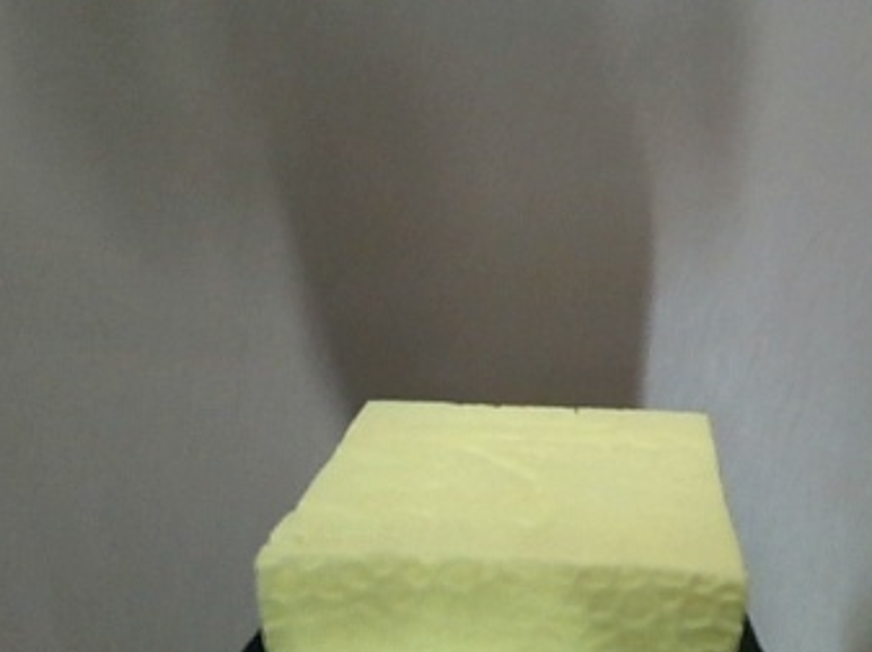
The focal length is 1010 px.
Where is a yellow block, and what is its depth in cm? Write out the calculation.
Position in the image: (503, 591)
Endpoints: (265, 637), (738, 637)
Apparent size = 738 - 265 = 473 px
Actual size: about 5.7 cm
Distance from the camera = focal length * actual size / apparent size = 1010 * 5.7 / 473 = 12.2 cm
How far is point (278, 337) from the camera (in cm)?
21.5
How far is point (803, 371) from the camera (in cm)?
21.9
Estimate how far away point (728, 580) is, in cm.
11.8
